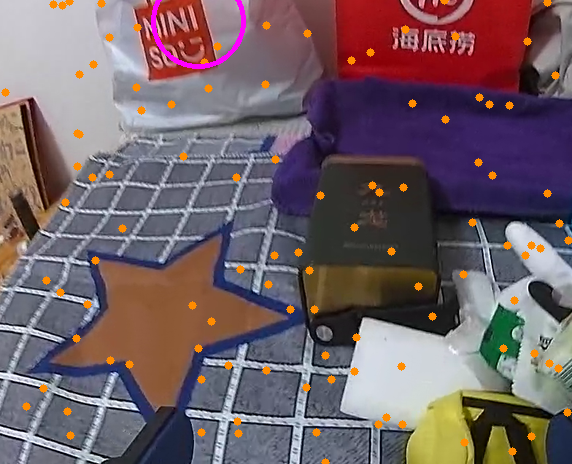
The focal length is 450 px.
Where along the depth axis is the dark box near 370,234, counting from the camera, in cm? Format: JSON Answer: {"result_cm": 25.8}
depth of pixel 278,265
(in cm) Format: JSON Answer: {"result_cm": 32.7}
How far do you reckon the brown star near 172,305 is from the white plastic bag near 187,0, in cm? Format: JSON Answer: {"result_cm": 29.7}
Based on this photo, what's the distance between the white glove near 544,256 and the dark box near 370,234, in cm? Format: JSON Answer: {"result_cm": 10.7}
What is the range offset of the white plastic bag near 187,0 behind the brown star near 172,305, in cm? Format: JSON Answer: {"result_cm": 8.8}
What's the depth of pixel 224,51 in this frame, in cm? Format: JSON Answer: {"result_cm": 43.7}
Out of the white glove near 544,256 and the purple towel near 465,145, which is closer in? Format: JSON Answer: {"result": "white glove"}
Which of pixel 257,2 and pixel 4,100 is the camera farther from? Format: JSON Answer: {"result": "pixel 4,100"}
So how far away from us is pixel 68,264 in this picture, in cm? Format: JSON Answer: {"result_cm": 35.4}
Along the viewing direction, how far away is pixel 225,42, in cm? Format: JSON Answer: {"result_cm": 43.0}
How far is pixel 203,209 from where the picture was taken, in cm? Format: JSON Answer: {"result_cm": 40.1}
